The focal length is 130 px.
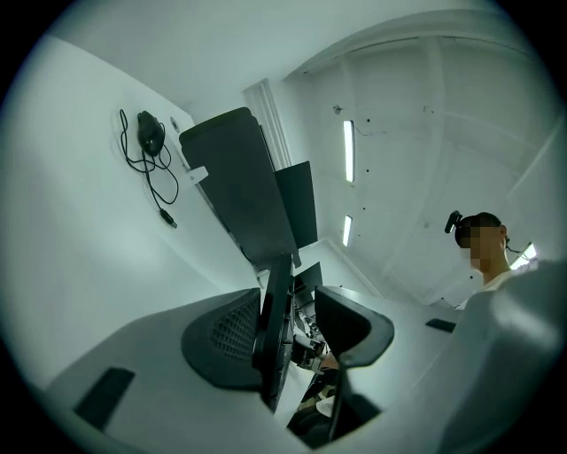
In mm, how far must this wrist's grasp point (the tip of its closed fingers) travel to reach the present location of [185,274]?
178

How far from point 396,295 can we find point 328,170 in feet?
14.285

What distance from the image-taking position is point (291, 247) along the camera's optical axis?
70.2cm

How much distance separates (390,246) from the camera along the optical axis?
307.3cm

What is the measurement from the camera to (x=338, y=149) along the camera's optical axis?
10.000 ft

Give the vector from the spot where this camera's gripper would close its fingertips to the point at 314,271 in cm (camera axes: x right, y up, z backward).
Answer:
(28.7, -43.8, -117.3)

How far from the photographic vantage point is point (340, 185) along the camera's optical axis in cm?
372.9

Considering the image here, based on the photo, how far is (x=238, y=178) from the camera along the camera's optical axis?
416mm

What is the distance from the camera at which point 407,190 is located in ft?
6.769

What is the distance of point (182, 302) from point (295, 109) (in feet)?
12.250

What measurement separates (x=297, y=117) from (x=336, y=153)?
1.350 metres

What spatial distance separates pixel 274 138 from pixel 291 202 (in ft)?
9.557

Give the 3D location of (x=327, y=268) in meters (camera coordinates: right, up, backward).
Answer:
(1.474, -1.603, -4.477)

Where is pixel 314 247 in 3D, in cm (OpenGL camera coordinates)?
(115.1, -101.0, -527.9)

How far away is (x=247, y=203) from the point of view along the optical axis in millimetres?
477

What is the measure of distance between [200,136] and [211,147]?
0.151 feet

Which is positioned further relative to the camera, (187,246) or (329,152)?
(329,152)

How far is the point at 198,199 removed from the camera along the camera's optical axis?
0.365 m

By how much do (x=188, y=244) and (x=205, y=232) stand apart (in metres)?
0.101

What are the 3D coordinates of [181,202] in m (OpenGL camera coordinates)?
(-0.230, 0.044, -0.252)

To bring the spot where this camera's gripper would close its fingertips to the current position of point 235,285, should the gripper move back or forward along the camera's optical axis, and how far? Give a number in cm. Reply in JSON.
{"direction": "forward", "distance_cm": 23.7}

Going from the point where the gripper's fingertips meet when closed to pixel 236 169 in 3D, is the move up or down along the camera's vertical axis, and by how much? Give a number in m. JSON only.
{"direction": "up", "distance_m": 0.222}

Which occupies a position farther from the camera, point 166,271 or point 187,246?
point 187,246

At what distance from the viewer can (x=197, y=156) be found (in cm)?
33.1

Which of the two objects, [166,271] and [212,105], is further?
[212,105]

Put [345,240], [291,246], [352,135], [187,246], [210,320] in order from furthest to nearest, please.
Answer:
1. [345,240]
2. [352,135]
3. [291,246]
4. [187,246]
5. [210,320]

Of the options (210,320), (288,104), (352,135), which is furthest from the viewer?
(288,104)
